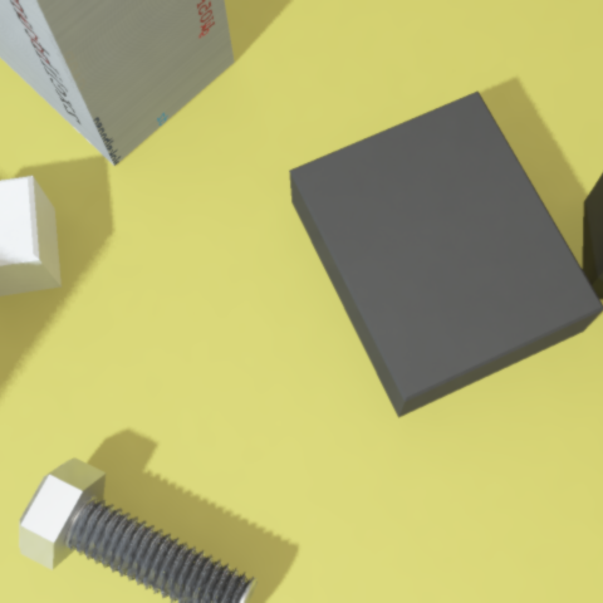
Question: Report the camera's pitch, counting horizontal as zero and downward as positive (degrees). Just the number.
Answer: 72

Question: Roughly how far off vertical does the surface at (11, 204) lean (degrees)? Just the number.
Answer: 90

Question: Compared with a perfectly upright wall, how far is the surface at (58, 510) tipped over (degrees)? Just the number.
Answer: 90

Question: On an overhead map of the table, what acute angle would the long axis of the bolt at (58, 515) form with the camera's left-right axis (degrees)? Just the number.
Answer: 26

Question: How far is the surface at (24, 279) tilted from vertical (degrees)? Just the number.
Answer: 0

